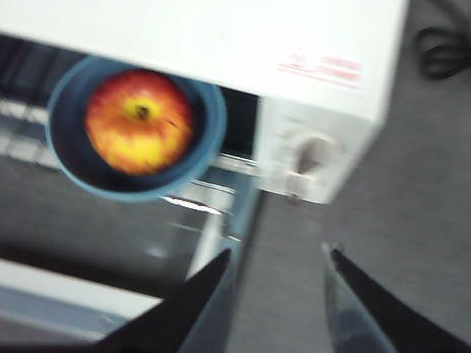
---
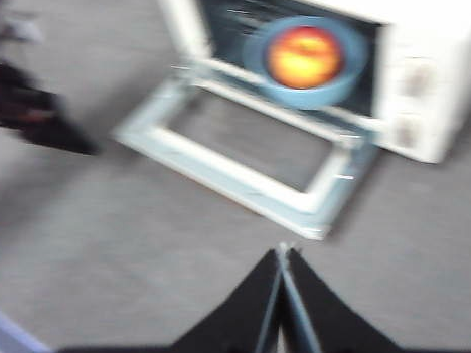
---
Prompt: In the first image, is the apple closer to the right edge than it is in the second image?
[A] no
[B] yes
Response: A

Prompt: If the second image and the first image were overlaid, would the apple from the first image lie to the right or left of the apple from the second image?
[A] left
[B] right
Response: A

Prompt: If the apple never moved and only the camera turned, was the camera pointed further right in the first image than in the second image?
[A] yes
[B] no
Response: A

